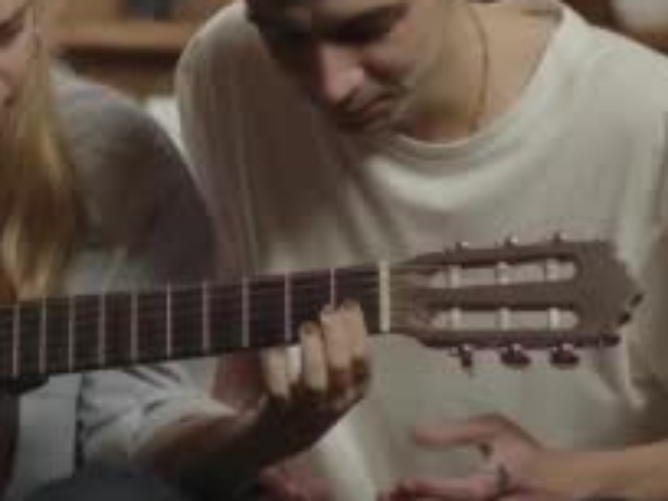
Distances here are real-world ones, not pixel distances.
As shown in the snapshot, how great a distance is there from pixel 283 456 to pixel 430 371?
176 mm

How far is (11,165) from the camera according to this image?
1901 millimetres

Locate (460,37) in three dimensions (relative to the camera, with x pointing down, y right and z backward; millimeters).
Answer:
(-169, 100, -1819)

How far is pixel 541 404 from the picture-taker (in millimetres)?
1804

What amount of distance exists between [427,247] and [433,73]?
0.45 feet

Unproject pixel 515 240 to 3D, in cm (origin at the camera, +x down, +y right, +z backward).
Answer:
(-1, 14, -171)

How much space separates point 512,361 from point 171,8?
9.21 ft

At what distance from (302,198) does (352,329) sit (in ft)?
1.03

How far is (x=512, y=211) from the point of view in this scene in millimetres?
1767

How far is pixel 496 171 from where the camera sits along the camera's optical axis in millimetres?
1767

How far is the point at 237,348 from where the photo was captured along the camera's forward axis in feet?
5.26

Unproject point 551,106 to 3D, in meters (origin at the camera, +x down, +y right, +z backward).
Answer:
(-0.11, 0.17, -1.78)

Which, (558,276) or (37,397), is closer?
(558,276)

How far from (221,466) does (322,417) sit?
17 cm

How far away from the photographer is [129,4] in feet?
14.0

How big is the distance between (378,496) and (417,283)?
9.3 inches

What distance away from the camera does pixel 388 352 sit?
1.83m

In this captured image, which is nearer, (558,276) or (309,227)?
(558,276)

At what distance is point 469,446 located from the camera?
178 cm

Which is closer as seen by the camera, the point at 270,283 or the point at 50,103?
the point at 270,283

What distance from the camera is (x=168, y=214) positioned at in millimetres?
1900
